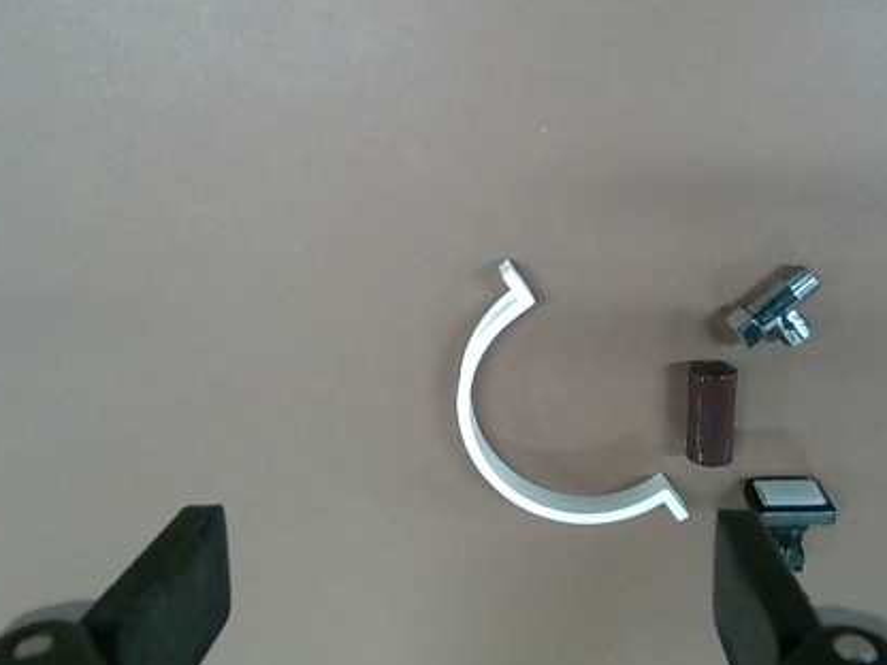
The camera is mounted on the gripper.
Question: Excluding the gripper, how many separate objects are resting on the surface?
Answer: Four objects

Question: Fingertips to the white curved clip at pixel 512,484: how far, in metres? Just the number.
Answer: 0.373

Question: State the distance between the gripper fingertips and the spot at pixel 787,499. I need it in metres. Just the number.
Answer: 0.415

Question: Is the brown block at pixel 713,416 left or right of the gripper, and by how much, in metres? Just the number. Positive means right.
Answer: +0.128

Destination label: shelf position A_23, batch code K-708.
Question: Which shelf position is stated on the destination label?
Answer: Shelf position A_23

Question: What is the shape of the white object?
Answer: It is shaped like an open arc with bent ends.

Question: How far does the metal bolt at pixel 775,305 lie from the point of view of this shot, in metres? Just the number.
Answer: 0.505

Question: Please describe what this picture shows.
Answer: The picture shows a white curved piece, a shiny metal fitting, a dark brown cylinder and a black part with a grey top on a plain brownish surface, with two dark gripper fingers at the lower edge.

